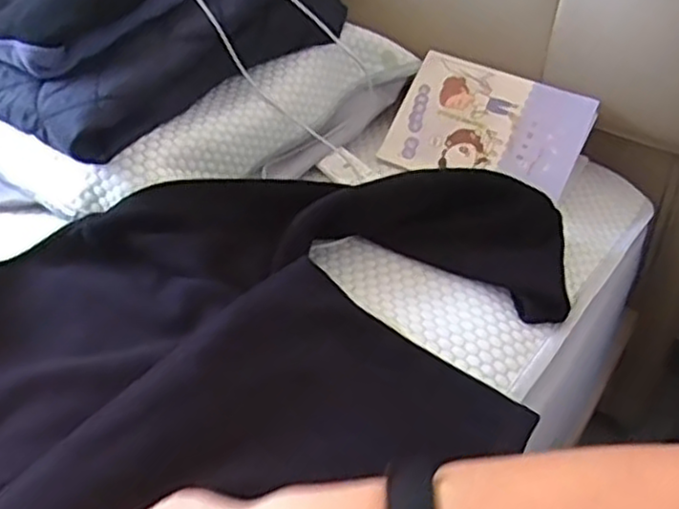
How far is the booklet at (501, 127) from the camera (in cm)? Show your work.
Edges: (399, 107), (577, 160)
Real size ≈ 19.8 cm
Size in the image = sqrt((577 - 399)^2 + (160 - 107)^2) = 186 px
Focal length ≈ 730 px
Depth = focal length * real size / size in the image = 730 * 19.8 / 186 = 77.7 cm
